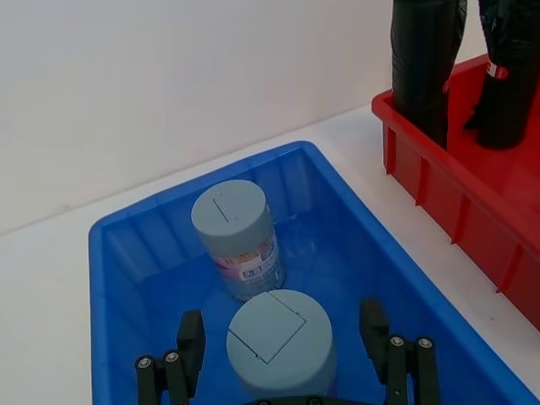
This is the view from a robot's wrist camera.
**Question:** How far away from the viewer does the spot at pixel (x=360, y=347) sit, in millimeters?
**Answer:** 251 millimeters

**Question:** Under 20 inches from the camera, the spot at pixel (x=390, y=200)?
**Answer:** yes

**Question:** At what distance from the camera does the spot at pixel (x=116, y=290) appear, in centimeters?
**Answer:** 24.2 centimeters

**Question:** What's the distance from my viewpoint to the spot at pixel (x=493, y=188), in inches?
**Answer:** 12.5 inches

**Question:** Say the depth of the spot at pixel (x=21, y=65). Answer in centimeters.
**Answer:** 30.7 centimeters

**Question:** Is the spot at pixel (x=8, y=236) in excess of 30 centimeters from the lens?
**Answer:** yes

